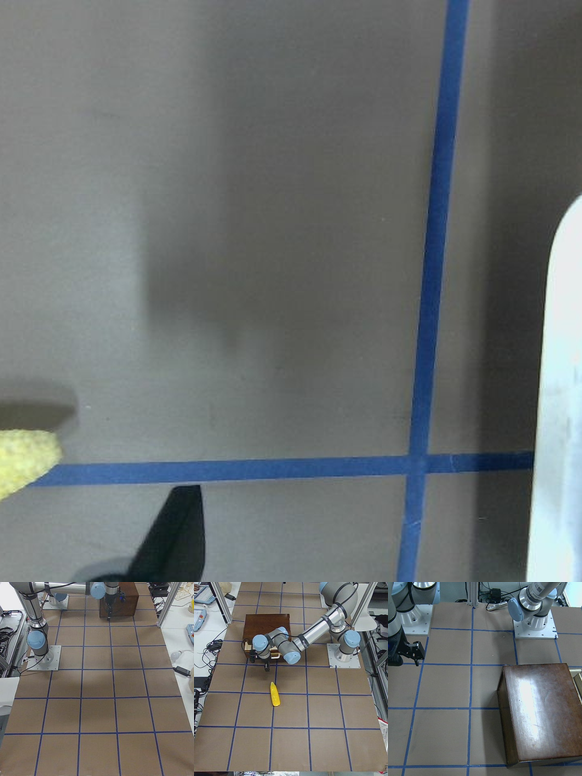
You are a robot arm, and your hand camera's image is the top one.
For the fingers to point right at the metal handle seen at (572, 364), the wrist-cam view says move up.
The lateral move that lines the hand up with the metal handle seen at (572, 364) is 57 mm right.
